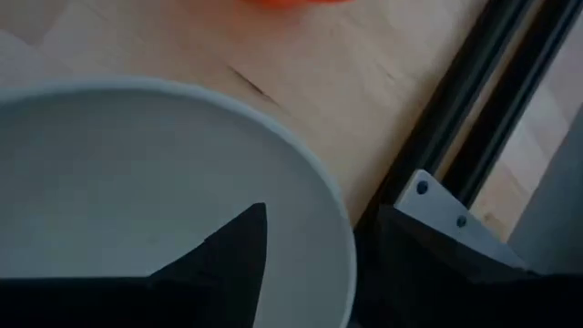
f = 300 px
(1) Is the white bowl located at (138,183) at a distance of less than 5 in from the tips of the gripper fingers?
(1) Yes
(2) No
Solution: 1
